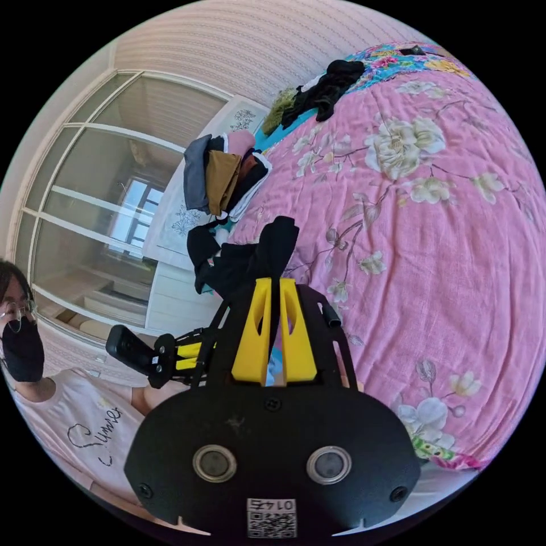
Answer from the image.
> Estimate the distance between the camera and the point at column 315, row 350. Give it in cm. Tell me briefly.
I'd estimate 6.7 cm.
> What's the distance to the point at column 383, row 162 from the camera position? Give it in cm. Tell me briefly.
Maybe 20.8 cm.
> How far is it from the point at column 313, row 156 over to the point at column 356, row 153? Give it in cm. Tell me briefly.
roughly 16.2 cm
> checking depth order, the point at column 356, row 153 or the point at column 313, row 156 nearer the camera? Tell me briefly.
The nearer one is the point at column 356, row 153.
